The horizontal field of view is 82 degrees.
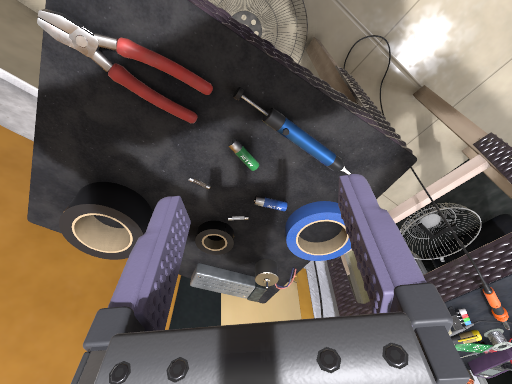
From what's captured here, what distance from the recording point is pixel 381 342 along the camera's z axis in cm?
6.0

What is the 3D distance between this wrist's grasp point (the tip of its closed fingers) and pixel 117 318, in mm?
71

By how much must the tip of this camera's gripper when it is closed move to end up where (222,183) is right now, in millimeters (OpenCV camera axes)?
(-50, -16, 291)

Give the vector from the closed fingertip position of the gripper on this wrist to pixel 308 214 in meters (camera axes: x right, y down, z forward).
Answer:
(0.075, 0.030, 0.300)

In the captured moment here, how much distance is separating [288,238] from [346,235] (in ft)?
0.30

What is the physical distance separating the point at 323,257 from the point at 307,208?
0.10m

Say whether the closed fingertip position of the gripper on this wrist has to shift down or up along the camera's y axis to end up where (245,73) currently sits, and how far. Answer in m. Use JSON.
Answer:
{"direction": "up", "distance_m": 0.135}

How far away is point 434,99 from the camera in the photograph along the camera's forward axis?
0.97 metres

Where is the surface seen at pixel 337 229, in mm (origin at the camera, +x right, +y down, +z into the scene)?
(134, 62, 483)

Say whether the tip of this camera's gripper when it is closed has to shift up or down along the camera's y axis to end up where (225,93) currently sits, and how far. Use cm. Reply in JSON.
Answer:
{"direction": "up", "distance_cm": 11.7}

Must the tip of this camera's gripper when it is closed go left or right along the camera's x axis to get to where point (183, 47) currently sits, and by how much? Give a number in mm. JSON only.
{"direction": "left", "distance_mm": 78}

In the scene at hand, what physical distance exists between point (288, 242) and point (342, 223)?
0.290 feet

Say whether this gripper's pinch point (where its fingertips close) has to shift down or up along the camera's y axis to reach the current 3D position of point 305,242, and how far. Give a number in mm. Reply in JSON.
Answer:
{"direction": "down", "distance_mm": 82}

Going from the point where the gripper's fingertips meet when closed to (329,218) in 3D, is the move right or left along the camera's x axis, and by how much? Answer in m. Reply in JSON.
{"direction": "right", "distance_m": 0.106}

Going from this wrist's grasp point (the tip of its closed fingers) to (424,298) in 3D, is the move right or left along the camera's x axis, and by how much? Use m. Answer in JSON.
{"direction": "right", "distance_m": 0.041}

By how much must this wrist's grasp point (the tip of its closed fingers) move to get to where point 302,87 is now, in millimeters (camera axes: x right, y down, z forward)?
(51, -123, 205)

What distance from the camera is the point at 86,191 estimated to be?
1.330 feet

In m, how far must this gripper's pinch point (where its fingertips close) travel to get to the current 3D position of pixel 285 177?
0.29

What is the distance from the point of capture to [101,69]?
0.32 metres

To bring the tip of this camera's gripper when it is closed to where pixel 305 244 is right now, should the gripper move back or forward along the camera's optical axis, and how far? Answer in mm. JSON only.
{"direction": "forward", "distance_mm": 361}
